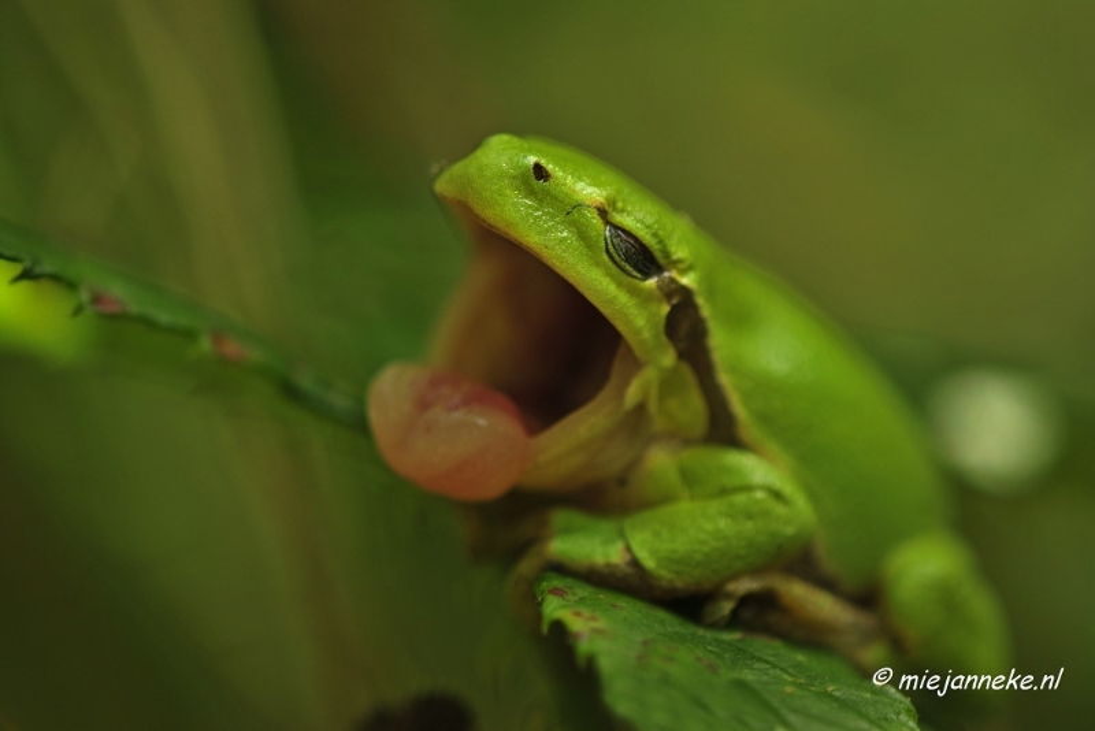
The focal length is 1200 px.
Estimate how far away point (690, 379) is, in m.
0.065
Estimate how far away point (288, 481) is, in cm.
7.6
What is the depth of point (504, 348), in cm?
6.7
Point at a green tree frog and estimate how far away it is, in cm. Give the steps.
Position in the image: (675, 419)
Endpoints: (434, 184), (1003, 655)
Size in the image = sqrt((1003 - 434)^2 + (655 - 184)^2) = 739 px
Physical size ≈ 4.0 cm
Depth = focal length * physical size / size in the image = 1200 * 4.0 / 739 = 6.5 cm
